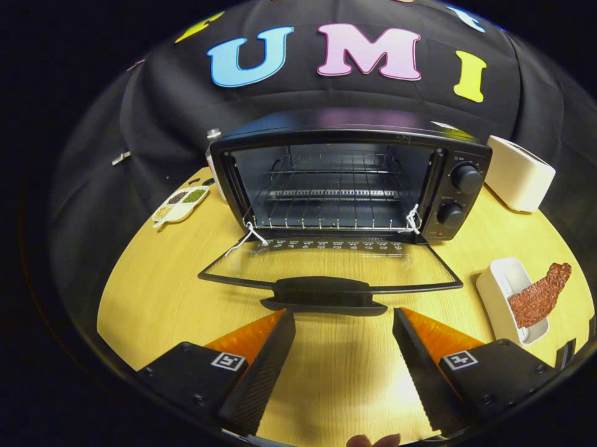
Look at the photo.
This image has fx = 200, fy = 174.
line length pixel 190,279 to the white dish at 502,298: 45.4 cm
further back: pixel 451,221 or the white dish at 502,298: pixel 451,221
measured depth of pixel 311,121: 22.0 cm
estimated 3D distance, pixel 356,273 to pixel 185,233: 36.8 cm
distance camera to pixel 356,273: 25.1 cm
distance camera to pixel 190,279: 30.6 cm
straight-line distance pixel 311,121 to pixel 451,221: 22.7 cm
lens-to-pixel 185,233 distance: 40.4 cm
